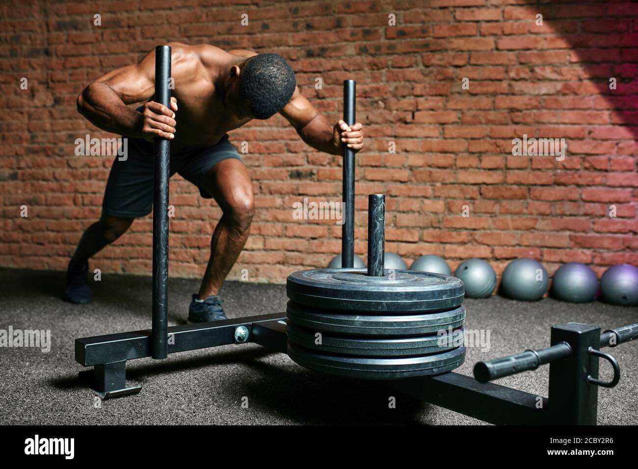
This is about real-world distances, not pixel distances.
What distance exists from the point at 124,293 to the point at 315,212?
1.36m

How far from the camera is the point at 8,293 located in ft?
11.1

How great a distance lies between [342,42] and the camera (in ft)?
12.7

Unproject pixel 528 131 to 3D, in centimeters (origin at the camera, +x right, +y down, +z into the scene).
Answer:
(134, -66, 365)

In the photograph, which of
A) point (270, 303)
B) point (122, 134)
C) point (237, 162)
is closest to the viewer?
point (122, 134)

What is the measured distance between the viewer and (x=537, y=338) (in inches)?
102

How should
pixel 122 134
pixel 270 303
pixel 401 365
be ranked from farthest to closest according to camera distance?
pixel 270 303 > pixel 122 134 > pixel 401 365

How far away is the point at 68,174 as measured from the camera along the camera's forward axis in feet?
14.1

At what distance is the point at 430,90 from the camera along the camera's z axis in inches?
148

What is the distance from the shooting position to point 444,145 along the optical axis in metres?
3.77

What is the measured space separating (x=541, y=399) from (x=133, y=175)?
80.9 inches

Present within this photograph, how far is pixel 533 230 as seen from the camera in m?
3.68

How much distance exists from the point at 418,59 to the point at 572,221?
1.44 m

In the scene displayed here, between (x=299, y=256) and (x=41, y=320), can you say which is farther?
(x=299, y=256)

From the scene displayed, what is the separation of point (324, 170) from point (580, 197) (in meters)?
1.66

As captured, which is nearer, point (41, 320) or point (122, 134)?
point (122, 134)

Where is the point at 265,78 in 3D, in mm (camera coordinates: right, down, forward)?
(-188, -552, 2020)

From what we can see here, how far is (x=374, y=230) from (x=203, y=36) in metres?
2.98

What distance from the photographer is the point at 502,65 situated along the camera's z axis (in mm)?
3654

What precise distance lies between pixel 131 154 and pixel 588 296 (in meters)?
2.69

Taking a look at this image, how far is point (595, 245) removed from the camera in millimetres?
3602

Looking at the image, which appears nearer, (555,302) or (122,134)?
(122,134)

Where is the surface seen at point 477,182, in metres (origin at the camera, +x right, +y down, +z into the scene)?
(1.04, -0.34, 3.73)
